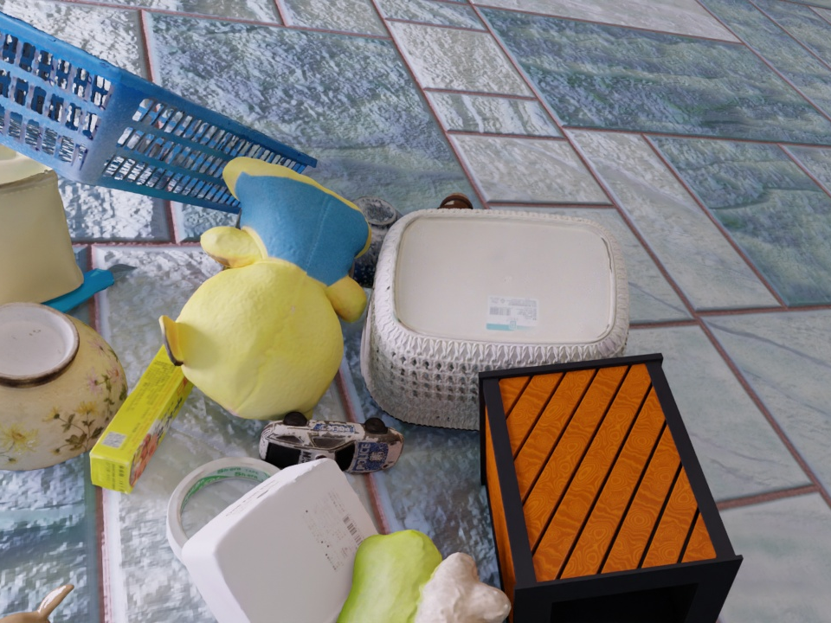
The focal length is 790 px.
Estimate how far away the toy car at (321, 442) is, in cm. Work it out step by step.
Opposite edges: (259, 437), (403, 447)
Actual size ≈ 11.4 cm
Size in pixels = √((403 − 259)² + (447 − 437)²) = 144 px
Depth = focal length × actual size ÷ size in pixels = 790 × 11.4 ÷ 144 = 62.5 cm
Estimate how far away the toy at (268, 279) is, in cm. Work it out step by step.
Opposite edges: (316, 181), (219, 406)
Actual size ≈ 19.8 cm
Size in pixels = √((316 − 219)² + (406 − 181)²) = 245 px
Depth = focal length × actual size ÷ size in pixels = 790 × 19.8 ÷ 245 = 63.8 cm
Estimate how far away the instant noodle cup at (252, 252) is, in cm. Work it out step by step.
Opposite edges: (204, 233), (365, 306)
Actual size ≈ 16.4 cm
Size in pixels = √((365 − 204)² + (306 − 233)²) = 177 px
Depth = focal length × actual size ÷ size in pixels = 790 × 16.4 ÷ 177 = 73.2 cm
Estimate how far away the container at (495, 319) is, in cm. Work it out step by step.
Opposite edges: (363, 327), (628, 325)
Actual size ≈ 23.4 cm
Size in pixels = √((628 − 363)² + (327 − 325)²) = 265 px
Depth = focal length × actual size ÷ size in pixels = 790 × 23.4 ÷ 265 = 69.8 cm
